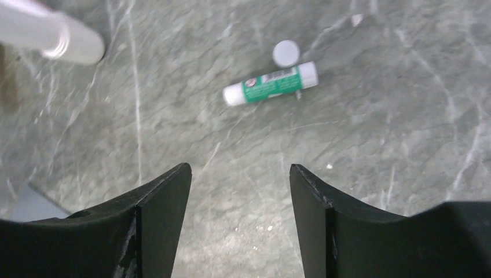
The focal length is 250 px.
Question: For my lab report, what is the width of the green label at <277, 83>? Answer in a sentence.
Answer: The estimated width of the green label at <277, 83> is 0.7 in.

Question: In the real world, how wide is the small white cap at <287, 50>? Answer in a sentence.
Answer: The small white cap at <287, 50> has a width of 0.8 in.

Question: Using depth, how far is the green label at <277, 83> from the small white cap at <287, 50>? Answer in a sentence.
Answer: The green label at <277, 83> and the small white cap at <287, 50> are 1.0 in apart.

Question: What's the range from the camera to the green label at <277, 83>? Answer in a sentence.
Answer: Seen from the camera, the green label at <277, 83> lies at a depth of 7.9 in.

